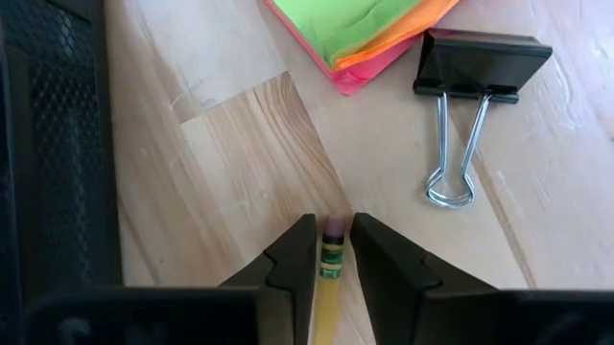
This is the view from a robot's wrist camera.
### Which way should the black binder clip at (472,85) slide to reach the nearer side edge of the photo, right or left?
Right

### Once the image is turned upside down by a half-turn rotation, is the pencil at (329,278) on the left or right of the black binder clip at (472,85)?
Right

